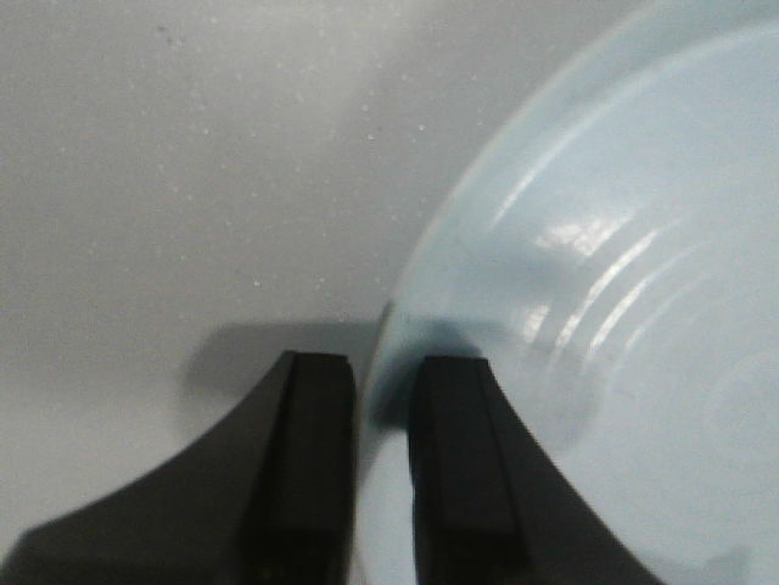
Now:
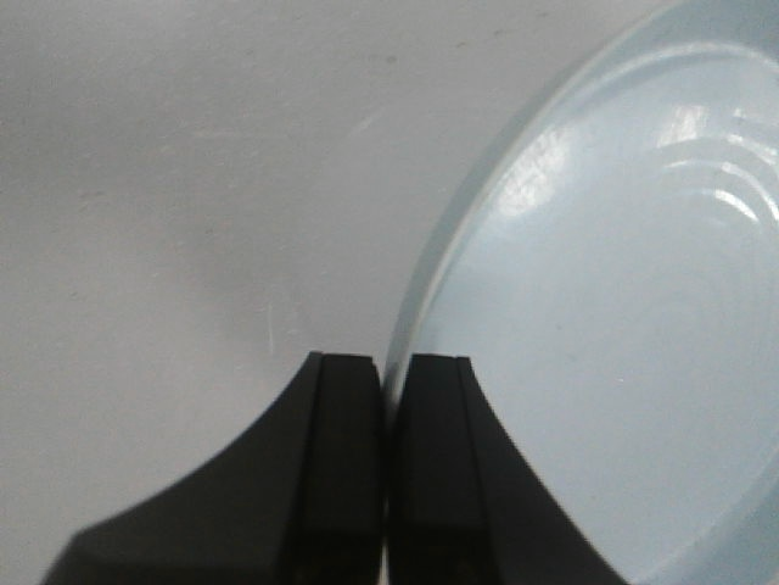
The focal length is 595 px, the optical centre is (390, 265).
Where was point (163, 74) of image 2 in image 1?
out of view
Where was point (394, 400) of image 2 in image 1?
on the gripper
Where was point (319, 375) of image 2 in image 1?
on the gripper
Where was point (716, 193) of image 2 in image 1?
out of view
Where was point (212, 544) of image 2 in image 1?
on the gripper
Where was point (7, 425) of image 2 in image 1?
[39, 280]
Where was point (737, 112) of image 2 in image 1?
out of view
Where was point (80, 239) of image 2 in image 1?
out of view
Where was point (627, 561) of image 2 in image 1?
out of view
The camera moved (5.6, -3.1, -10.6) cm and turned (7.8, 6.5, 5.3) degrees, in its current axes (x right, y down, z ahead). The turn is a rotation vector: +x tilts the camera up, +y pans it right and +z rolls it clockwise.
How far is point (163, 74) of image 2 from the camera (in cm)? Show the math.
Same point in image 1: out of view, so can't triangulate
Depth by eye ≈ 20.1 cm
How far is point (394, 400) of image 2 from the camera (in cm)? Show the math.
Same point in image 1: it moves with the camera, so can't triangulate
Depth by eye ≈ 10.7 cm
